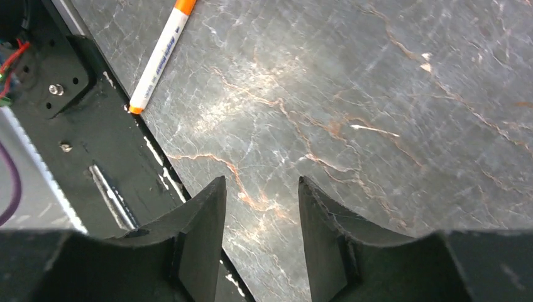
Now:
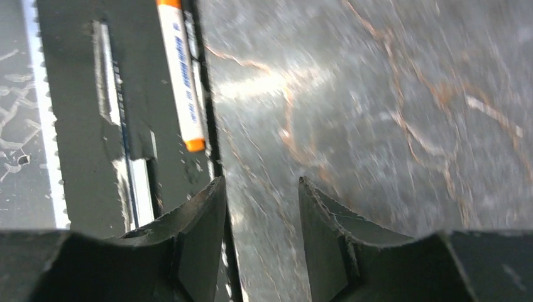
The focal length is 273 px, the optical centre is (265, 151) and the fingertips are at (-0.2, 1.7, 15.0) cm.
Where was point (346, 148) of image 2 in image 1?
[285, 189]
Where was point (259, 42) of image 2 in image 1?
[197, 139]
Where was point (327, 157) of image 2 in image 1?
[276, 200]
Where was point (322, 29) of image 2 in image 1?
[236, 116]
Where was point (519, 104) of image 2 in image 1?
[388, 116]
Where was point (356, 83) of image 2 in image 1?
[272, 143]
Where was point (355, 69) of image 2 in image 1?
[268, 133]
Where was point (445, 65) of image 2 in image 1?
[326, 108]
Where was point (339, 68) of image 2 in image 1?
[257, 137]
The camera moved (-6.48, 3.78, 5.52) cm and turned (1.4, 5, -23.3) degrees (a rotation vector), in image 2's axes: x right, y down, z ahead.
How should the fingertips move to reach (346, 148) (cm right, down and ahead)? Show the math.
In image 1: (285, 189)
Lens distortion: small
With the camera's turn undone = (285, 189) rotated by (-1.4, -5, 23.3) degrees = (244, 196)
Disparity in x = 244 − 346 = -102 px
Pixels from centre = 244 − 265 = -21 px
Depth = (focal length × move right − pixels from centre × move ahead) / disparity = (273 × (-6.48) − (-21) × 5.52) / (-102) = (-1769.04 − (-115.92)) / (-102) = -1653.12 / (-102) = 16.2 cm
Right of the camera = (x − centre x) × depth / focal length = (346 − 265) × 16.2 / 273 = 4.8 cm
Down from the camera = (y − centre y) × depth / focal length = (148 − 151) × 16.2 / 273 = -0.2 cm
Offset = (right, down, depth) − fingertips = (4.8, -0.2, 16.2) − (-0.2, 1.7, 15.0) = (5.0, -1.9, 1.2) cm
Would closing now pinch that exact spot? no
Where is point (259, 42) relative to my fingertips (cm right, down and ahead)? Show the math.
In image 1: (197, 139)
Lens distortion: small
With the camera's turn undone = (197, 139) rotated by (-1.4, -5, 23.3) degrees = (181, 114)
Disparity in x = 181 − 259 = -78 px
Pixels from centre = 181 − 265 = -84 px
Depth = (focal length × move right − pixels from centre × move ahead) / disparity = (273 × (-6.48) − (-84) × 5.52) / (-78) = (-1769.04 − (-463.68)) / (-78) = -1305.36 / (-78) = 16.7 cm
Right of the camera = (x − centre x) × depth / focal length = (259 − 265) × 16.7 / 273 = -0.4 cm
Down from the camera = (y − centre y) × depth / focal length = (42 − 151) × 16.7 / 273 = -6.7 cm
Offset = (right, down, depth) − fingertips = (-0.4, -6.7, 16.7) − (-0.2, 1.7, 15.0) = (-0.2, -8.4, 1.7) cm
Would closing now pinch that exact spot? no
